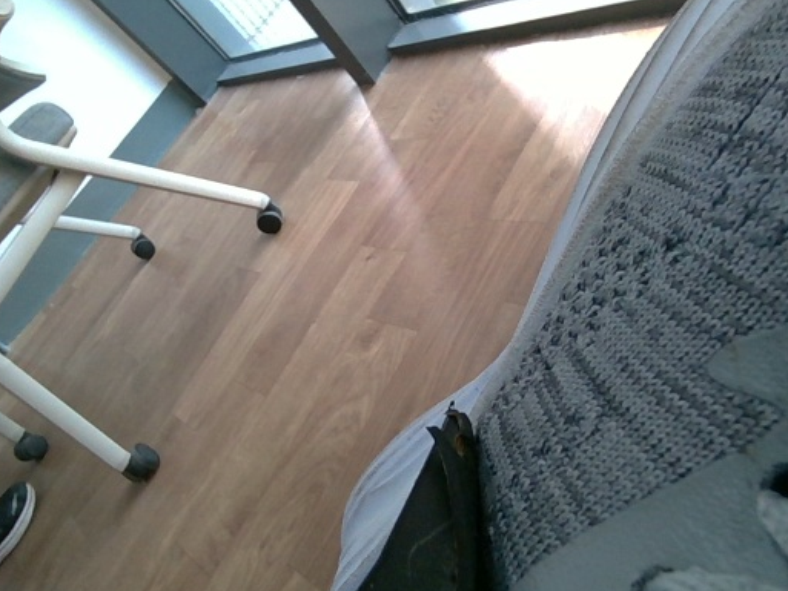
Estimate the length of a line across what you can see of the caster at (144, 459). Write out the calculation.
Real size ≈ 5.4 cm
Edges: (134, 481), (150, 448)
Size in pixels = √((150 − 134)² + (481 − 448)²) = 37 px
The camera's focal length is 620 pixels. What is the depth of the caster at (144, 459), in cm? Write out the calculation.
Distance = focal length × real size / size in pixels = 620 × 5.4 / 37 = 90.5 cm
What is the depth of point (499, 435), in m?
0.08
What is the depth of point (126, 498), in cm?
96.3
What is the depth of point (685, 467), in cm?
6.3
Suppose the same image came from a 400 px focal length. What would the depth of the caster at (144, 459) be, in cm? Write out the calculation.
Distance = focal length × real size / size in pixels = 400 × 5.4 / 37 = 58.4 cm
